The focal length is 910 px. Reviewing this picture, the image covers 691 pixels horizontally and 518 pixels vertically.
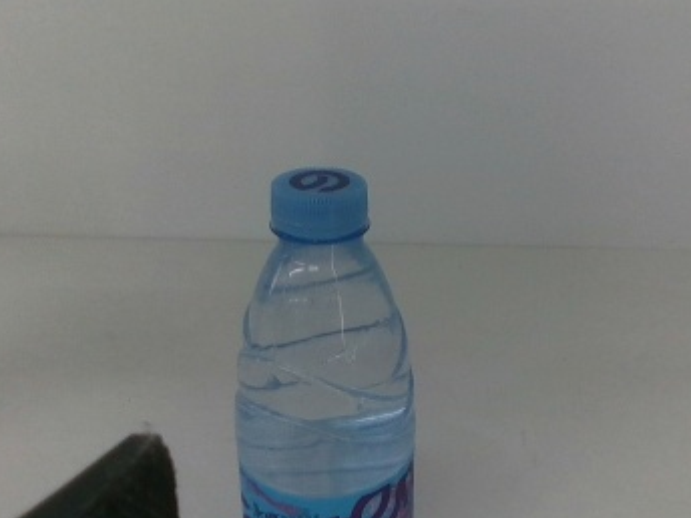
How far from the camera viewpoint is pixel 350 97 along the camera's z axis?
621mm

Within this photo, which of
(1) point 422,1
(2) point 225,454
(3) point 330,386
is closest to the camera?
(3) point 330,386

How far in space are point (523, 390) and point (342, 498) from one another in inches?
7.65

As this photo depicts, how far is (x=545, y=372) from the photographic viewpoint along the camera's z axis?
51.2 cm

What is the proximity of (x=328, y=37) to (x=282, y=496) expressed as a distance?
1.182 feet

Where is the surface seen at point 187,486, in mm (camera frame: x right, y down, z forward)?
(-71, 104, 420)

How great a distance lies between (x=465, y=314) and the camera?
0.570 meters

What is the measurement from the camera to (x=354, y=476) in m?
0.327

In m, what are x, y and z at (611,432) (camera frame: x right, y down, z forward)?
(0.137, 0.090, 0.462)

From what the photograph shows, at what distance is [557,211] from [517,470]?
26.3 centimetres

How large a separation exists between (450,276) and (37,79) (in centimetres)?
30.9

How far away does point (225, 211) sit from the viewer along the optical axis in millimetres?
665

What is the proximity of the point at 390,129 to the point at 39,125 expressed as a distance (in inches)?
9.53

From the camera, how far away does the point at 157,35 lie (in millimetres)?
611

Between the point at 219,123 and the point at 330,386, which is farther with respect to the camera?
the point at 219,123

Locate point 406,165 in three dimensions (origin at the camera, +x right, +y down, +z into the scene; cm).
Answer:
(4.3, -6.6, 64.0)

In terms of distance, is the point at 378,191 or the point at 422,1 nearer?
the point at 422,1

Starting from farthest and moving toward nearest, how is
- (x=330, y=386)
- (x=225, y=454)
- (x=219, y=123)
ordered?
(x=219, y=123) > (x=225, y=454) > (x=330, y=386)

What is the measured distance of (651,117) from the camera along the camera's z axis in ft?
2.005

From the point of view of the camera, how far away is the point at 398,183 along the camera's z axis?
2.123ft

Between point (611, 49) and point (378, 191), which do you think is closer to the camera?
point (611, 49)

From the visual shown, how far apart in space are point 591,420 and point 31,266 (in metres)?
0.379

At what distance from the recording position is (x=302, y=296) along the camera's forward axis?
30.7 cm
